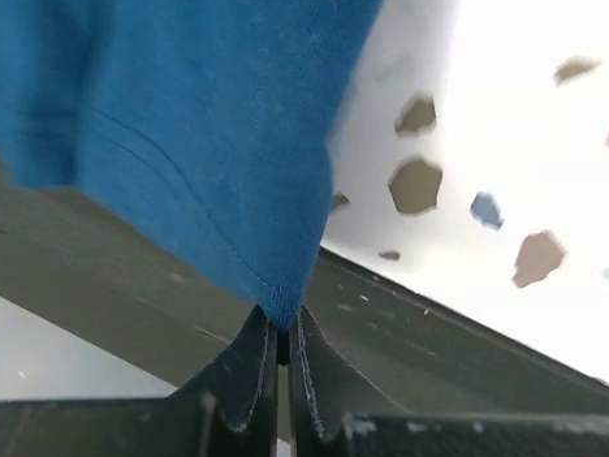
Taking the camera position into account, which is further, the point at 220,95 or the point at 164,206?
the point at 164,206

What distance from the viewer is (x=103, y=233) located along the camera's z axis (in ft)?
0.627

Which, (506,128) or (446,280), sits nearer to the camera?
(506,128)

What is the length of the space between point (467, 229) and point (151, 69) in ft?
0.315

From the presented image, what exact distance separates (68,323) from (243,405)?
186 mm

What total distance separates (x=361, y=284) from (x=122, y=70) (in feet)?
0.314

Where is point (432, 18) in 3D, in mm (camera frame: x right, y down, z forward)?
(29, -48, 120)

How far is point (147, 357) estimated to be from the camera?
22.6 centimetres

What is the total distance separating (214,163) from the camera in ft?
0.436

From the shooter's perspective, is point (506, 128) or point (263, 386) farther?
point (506, 128)

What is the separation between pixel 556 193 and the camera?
5.27 inches

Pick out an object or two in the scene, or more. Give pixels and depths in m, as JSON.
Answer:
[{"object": "nip", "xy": [281, 324], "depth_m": 0.125}, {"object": "cloth", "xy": [124, 50], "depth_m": 0.131}]

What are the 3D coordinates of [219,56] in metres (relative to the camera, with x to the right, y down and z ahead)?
(-0.020, -0.040, 0.120)

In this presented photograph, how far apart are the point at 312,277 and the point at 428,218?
1.78 inches

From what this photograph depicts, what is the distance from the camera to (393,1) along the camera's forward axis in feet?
0.394

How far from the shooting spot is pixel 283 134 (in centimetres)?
12.2

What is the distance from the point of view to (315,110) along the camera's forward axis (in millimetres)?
120

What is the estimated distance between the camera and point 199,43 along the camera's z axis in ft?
0.397
